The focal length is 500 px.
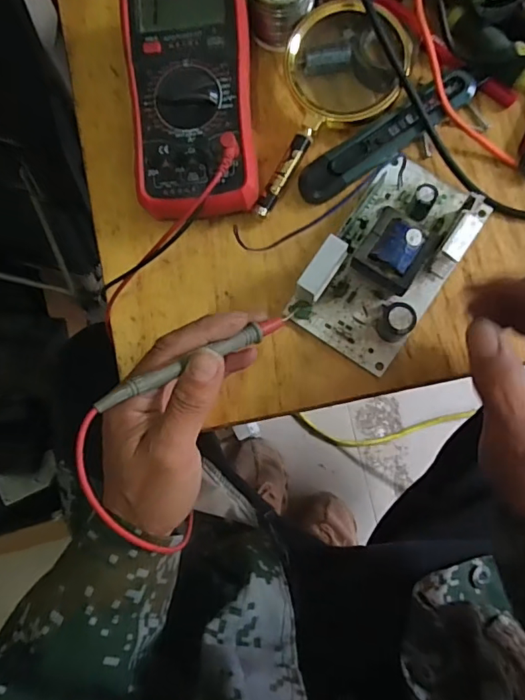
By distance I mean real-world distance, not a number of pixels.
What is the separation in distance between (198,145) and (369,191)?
129 mm

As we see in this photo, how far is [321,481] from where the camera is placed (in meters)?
0.871

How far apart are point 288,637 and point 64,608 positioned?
0.503 feet

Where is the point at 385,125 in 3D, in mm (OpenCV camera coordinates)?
(91, -166, 375)

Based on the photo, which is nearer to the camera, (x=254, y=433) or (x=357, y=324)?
(x=357, y=324)

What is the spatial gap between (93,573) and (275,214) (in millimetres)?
273

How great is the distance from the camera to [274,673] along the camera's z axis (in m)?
0.311

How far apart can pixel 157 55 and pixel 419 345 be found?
0.278 m

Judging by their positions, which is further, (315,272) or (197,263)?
(197,263)

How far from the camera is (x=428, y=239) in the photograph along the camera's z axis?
0.337 m

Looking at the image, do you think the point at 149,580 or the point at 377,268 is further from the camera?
the point at 377,268

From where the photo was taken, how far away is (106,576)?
0.941ft

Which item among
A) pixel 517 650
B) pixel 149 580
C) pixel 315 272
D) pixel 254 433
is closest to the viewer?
pixel 149 580

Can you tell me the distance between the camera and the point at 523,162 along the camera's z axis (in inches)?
14.65

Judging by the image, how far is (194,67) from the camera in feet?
1.172

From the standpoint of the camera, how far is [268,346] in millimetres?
373

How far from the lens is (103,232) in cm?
39.4

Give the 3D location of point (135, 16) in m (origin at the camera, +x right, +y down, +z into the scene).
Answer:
(-0.091, -0.240, 0.363)

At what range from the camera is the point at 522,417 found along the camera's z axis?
0.824 ft

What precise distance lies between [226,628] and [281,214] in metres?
0.297

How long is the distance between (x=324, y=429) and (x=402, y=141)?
1.948ft

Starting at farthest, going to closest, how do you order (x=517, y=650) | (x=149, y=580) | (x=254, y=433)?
(x=254, y=433), (x=517, y=650), (x=149, y=580)

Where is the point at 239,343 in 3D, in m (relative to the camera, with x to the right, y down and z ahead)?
(-0.014, -0.004, 0.308)
